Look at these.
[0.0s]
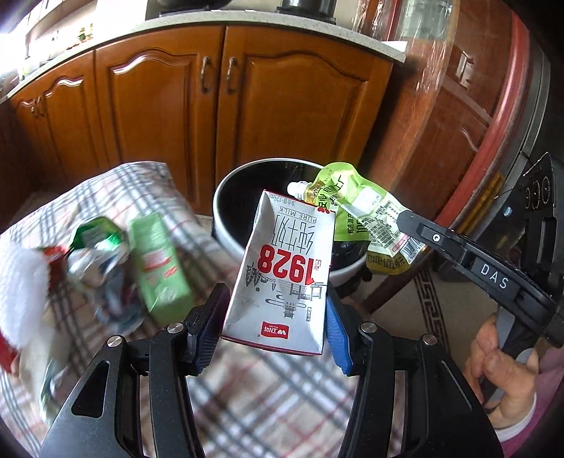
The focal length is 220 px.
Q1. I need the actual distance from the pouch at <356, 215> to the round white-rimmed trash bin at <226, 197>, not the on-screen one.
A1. 16.0 centimeters

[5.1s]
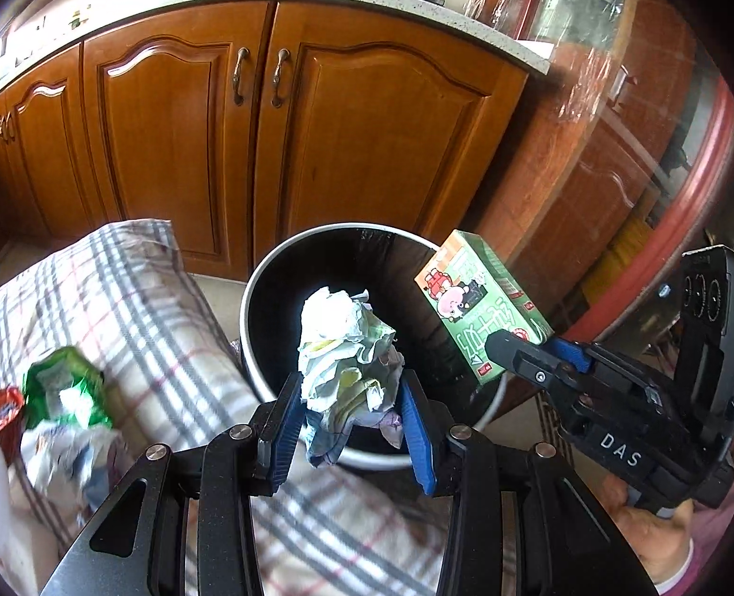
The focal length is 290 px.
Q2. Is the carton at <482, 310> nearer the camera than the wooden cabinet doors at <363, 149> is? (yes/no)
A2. yes

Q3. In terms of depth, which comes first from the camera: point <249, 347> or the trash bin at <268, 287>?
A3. point <249, 347>

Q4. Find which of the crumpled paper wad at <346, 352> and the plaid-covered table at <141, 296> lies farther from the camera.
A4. the plaid-covered table

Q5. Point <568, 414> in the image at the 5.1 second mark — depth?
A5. 9.2 centimeters

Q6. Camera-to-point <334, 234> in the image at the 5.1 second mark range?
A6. 25.3 centimeters

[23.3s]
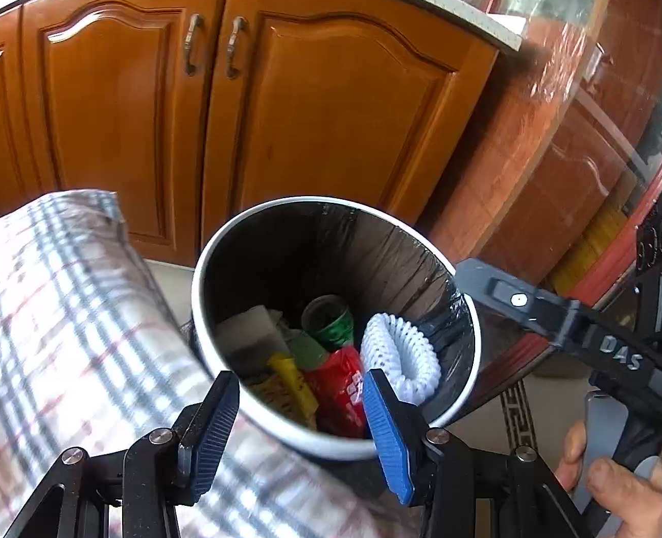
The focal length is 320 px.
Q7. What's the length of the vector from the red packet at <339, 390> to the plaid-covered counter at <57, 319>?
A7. 20.5 centimeters

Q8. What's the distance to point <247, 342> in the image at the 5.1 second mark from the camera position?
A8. 16.2 centimeters

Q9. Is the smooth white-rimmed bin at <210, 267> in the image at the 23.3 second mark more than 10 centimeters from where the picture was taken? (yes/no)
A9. yes

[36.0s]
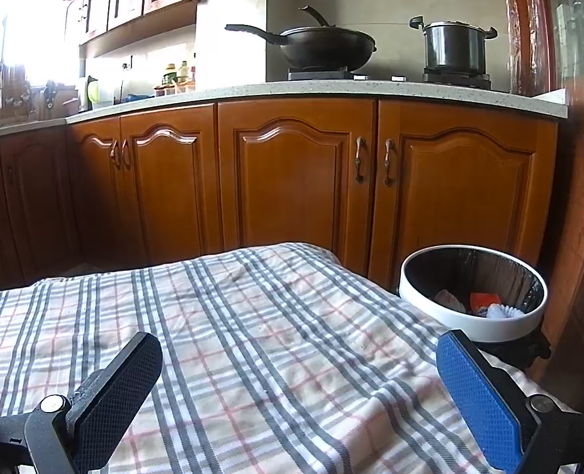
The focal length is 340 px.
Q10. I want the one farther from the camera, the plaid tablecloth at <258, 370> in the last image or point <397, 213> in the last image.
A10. point <397, 213> in the last image

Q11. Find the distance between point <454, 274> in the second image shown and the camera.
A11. 17.1 centimeters

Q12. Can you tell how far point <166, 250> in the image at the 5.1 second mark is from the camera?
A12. 24.1 centimeters

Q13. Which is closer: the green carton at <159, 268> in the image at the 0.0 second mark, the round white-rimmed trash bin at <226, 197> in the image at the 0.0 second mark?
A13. the green carton

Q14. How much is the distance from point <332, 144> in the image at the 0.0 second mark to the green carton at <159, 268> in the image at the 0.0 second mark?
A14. 60.0 centimeters

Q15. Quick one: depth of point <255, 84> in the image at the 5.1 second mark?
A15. 37.8 centimeters

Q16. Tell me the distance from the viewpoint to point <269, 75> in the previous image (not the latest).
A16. 44.4 centimeters

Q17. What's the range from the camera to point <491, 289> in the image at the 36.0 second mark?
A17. 44.9 centimeters

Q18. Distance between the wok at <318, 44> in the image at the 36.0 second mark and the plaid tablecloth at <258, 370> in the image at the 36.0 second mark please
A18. 93.4 centimeters

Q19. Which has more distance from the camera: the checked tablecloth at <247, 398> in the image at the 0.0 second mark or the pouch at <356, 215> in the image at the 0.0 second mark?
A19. the pouch

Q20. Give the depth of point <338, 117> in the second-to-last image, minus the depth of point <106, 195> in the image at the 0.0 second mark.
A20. 26.9 centimeters

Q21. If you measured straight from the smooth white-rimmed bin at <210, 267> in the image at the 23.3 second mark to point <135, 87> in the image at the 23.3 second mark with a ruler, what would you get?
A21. 48.0 centimeters

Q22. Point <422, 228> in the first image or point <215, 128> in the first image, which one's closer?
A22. point <422, 228> in the first image

